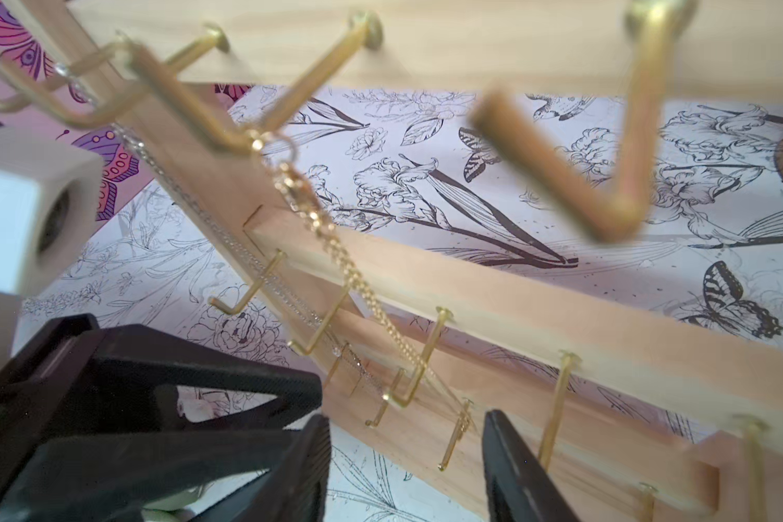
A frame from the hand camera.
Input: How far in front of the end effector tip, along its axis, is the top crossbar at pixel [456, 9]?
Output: 0.8 centimetres
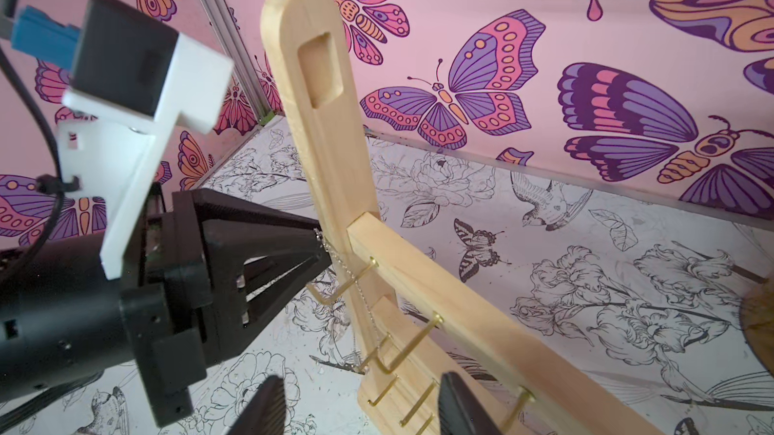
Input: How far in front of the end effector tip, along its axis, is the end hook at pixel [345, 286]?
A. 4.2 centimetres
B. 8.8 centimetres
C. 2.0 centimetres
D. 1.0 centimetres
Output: B.
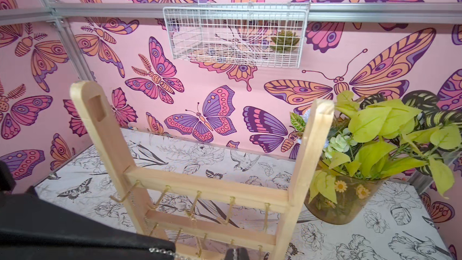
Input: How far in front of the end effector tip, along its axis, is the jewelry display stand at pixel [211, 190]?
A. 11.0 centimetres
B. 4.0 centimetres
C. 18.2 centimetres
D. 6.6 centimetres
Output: A.
